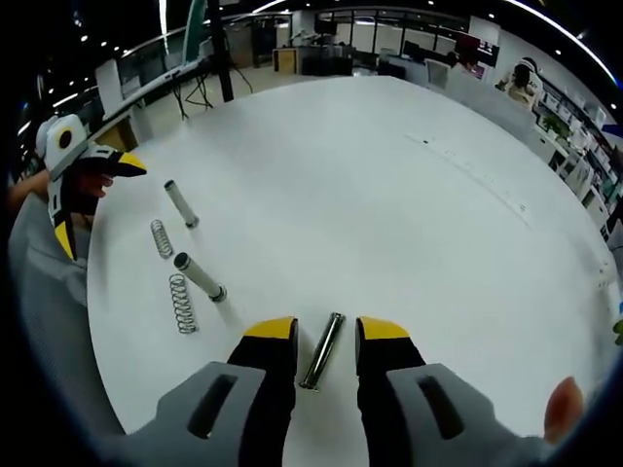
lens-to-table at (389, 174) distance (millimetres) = 248
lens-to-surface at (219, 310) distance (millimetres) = 143
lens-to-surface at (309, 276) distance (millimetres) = 163
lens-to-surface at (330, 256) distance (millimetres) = 175
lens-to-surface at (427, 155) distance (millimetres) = 288
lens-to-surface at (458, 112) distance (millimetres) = 513
